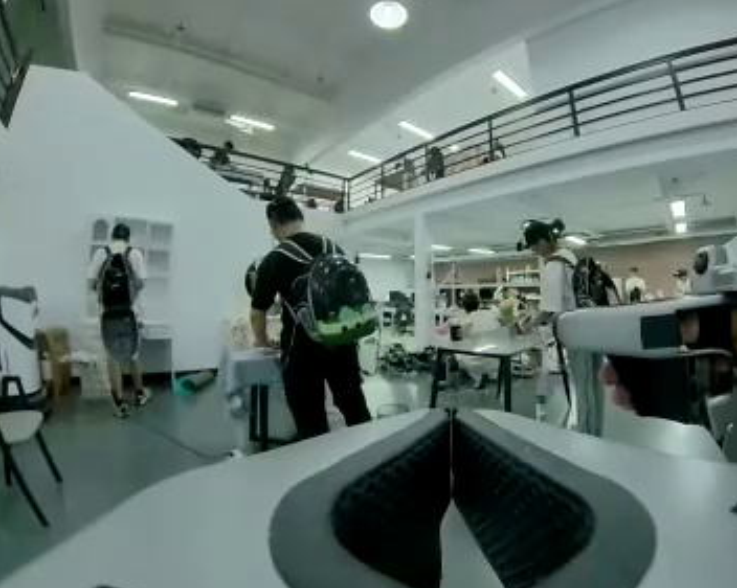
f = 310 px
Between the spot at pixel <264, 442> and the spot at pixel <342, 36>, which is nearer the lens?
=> The spot at pixel <264, 442>.
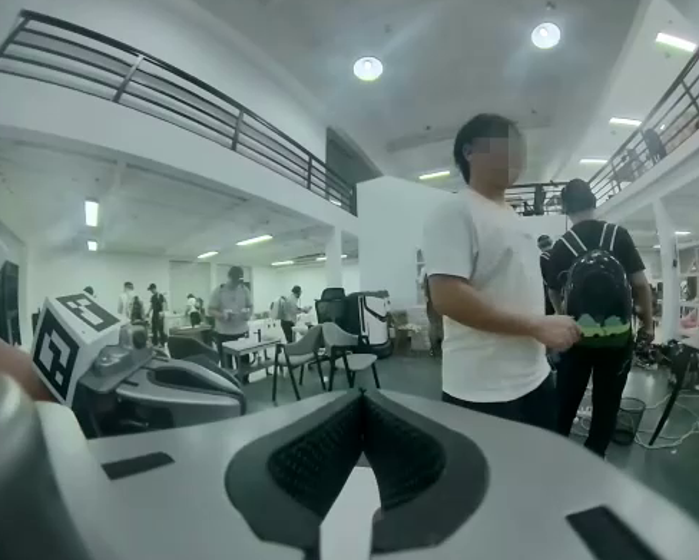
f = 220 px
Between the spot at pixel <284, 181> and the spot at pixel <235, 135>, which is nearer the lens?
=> The spot at pixel <235, 135>.
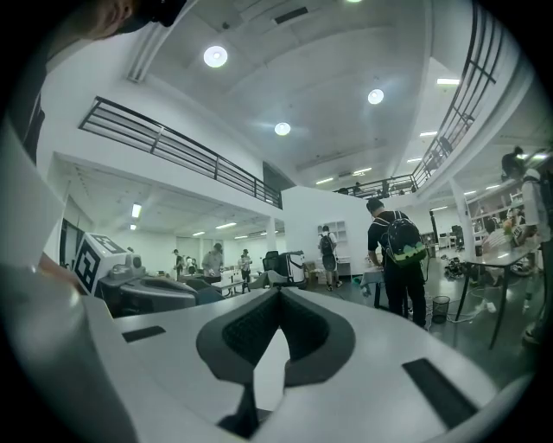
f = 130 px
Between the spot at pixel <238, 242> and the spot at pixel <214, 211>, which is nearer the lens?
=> The spot at pixel <214, 211>.
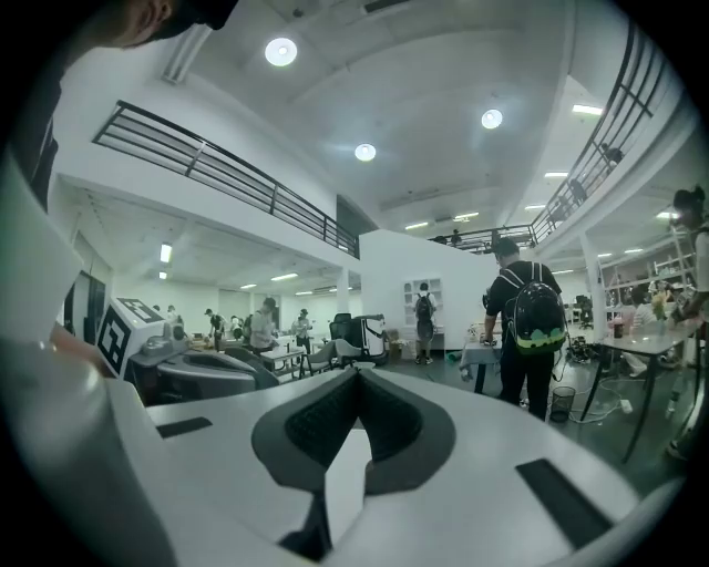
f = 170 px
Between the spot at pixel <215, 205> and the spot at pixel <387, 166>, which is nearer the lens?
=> The spot at pixel <215, 205>.
